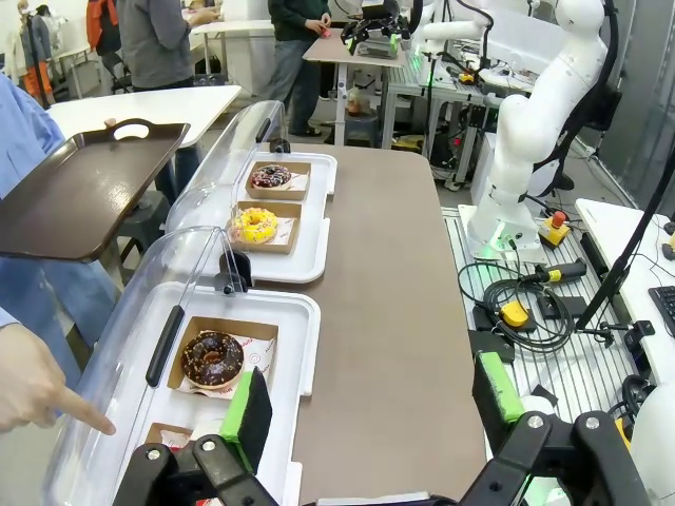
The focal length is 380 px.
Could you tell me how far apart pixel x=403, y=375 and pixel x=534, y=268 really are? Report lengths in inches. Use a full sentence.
Going straight from pixel x=403, y=375 to pixel x=534, y=268 covers 23.9 in.

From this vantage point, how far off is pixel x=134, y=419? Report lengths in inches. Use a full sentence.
Along the camera's viewing axis, pixel x=134, y=419 is 18.0 in out.

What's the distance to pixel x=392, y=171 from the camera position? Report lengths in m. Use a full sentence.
Pixel x=392, y=171 sits 1.078 m from the camera.

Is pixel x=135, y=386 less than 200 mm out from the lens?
No.

